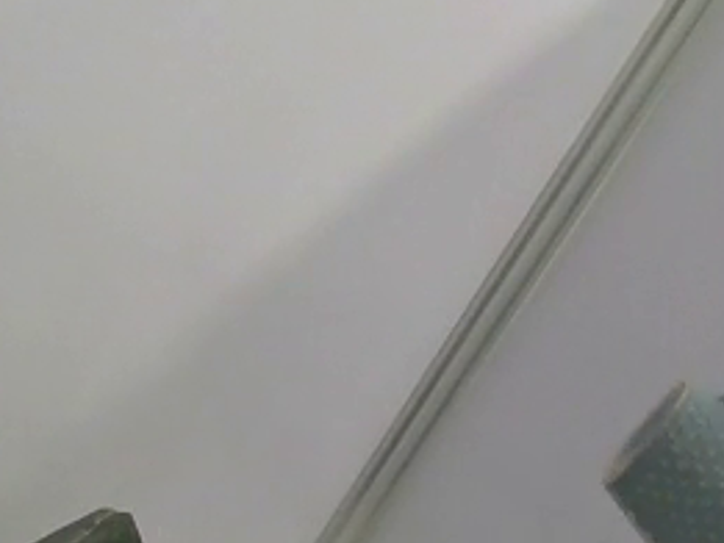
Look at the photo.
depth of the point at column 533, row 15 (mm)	899
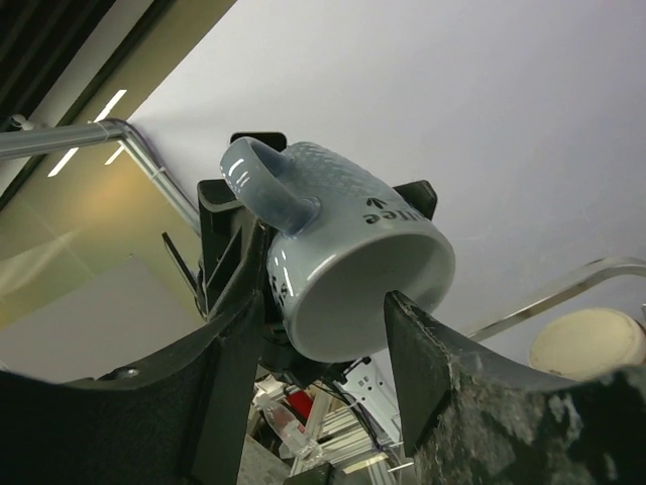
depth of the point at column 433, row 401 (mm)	80
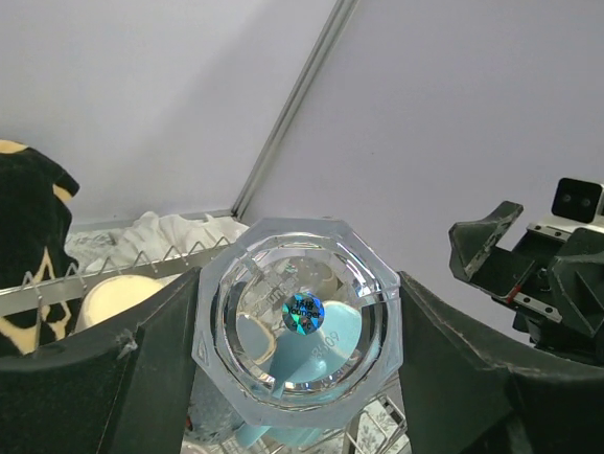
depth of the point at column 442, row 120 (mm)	794
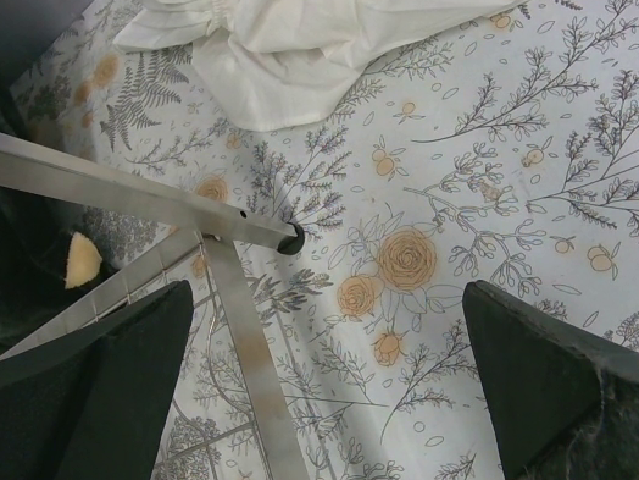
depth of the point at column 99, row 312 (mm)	349
